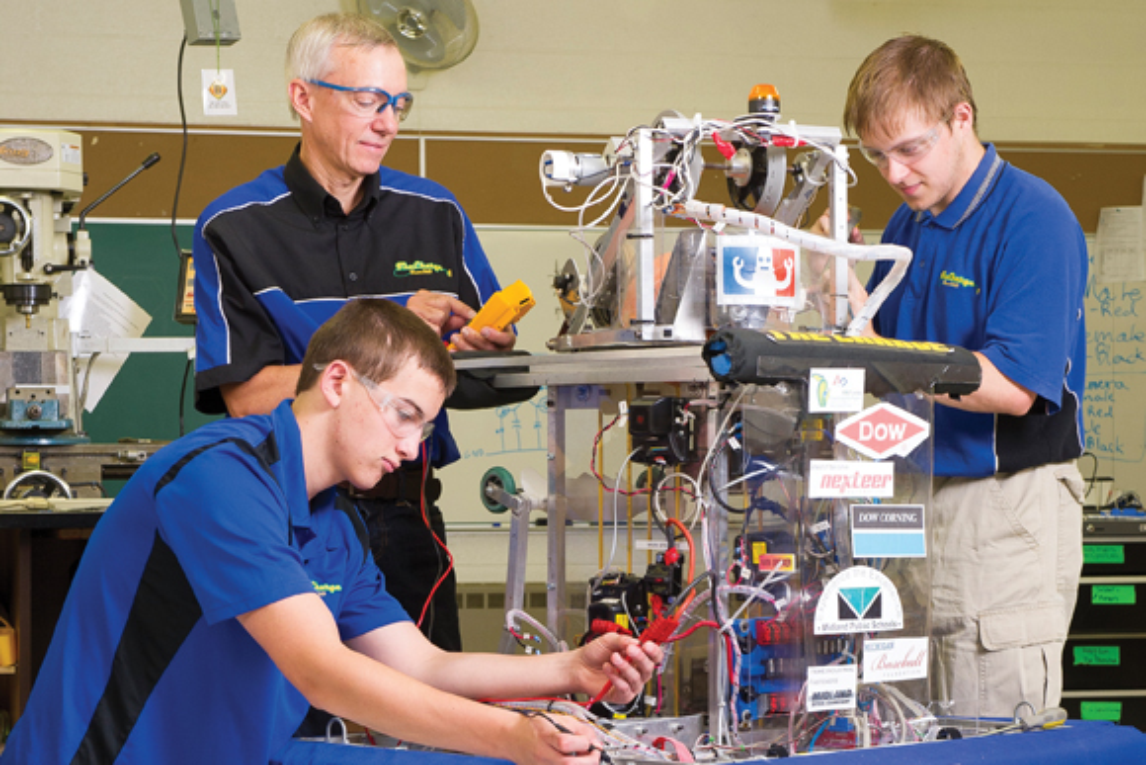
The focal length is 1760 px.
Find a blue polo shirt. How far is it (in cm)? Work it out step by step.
Pixel: (998, 311)
Endpoints: (986, 145), (1018, 469)
Size in pixels = √((1018 - 986)² + (469 - 145)²) = 326 px
True size ≈ 60.7 cm
Distance from the camera = focal length · true size / size in pixels = 1760 · 60.7 / 326 = 327.7 cm
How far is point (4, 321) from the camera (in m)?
4.848
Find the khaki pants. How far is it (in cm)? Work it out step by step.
Pixel: (1004, 588)
Endpoints: (986, 716), (1022, 471)
Size in pixels = √((1022 - 986)² + (716 - 471)²) = 248 px
True size ≈ 45.8 cm
Distance from the camera = focal length · true size / size in pixels = 1760 · 45.8 / 248 = 325.0 cm
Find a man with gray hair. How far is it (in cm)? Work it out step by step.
Pixel: (336, 263)
Endpoints: (307, 26), (437, 643)
Size in pixels = √((437 - 307)² + (643 - 26)²) = 631 px
True size ≈ 137.0 cm
Distance from the camera = focal length · true size / size in pixels = 1760 · 137.0 / 631 = 382.1 cm
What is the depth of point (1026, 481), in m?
3.284
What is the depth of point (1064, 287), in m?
3.213
